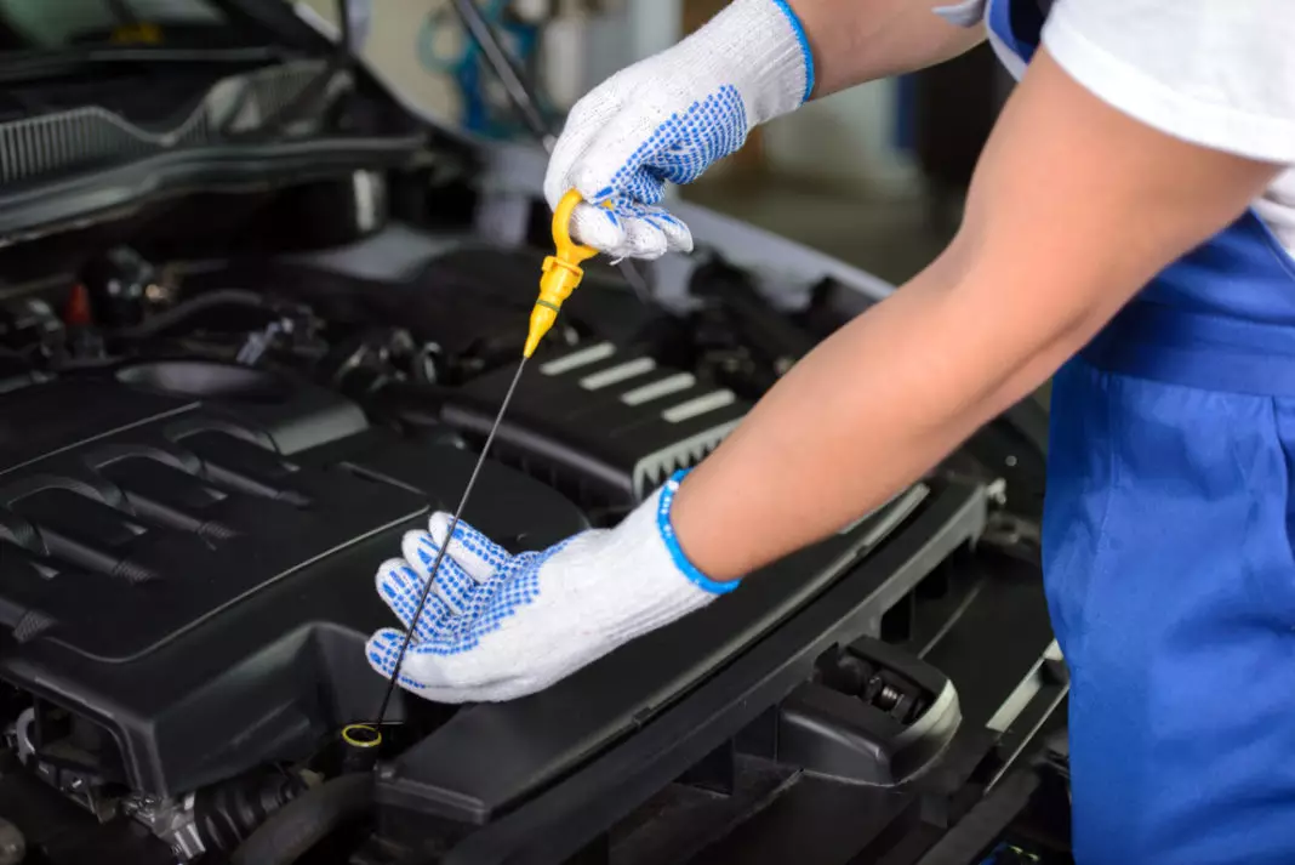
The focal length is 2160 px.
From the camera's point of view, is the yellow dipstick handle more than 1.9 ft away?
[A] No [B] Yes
B
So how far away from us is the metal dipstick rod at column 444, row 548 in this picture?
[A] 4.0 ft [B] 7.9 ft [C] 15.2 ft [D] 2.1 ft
A
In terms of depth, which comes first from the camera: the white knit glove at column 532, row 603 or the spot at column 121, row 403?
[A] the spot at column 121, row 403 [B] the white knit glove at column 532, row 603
B
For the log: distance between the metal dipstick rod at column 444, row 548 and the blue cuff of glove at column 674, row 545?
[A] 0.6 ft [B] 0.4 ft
A
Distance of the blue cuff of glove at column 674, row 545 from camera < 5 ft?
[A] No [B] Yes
B
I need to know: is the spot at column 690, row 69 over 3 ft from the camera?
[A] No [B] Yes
B
